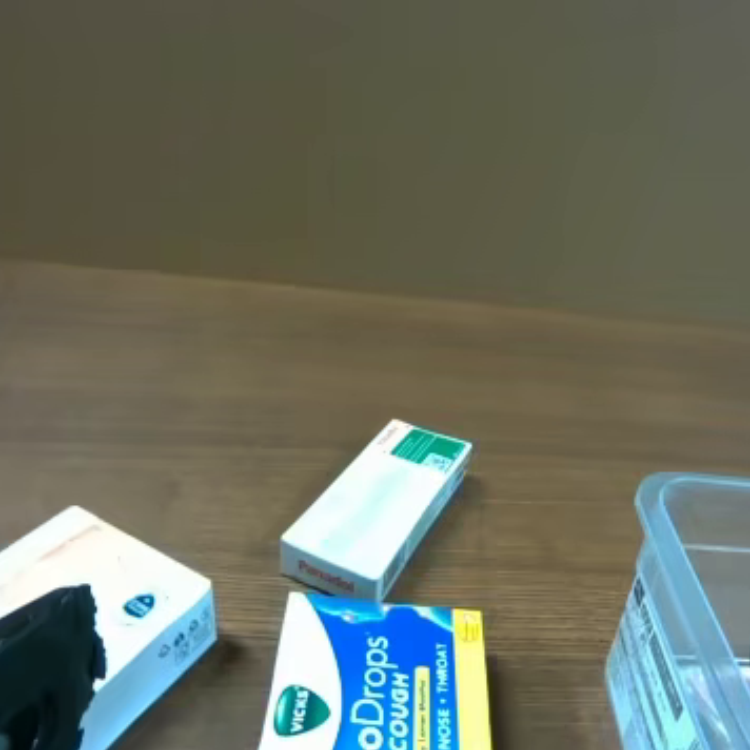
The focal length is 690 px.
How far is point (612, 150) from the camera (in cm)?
56.1
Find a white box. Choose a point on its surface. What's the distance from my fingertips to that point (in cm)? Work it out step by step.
Where the fingertips would meet: at (424, 622), depth ≈ 9.5 cm
White box: at (348, 546), depth ≈ 30.5 cm
Forward = object depth - fingertip depth = 30.5 - 9.5 = 21.0 cm
Right of the fingertips ≈ -3.6 cm
Down from the fingertips ≈ 4.0 cm
Total distance = √(forward² + right² + down²) = √(21.0² + (-3.6)² + 4.0²) = 21.7 cm
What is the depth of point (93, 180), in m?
0.55
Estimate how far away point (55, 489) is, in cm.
34.8
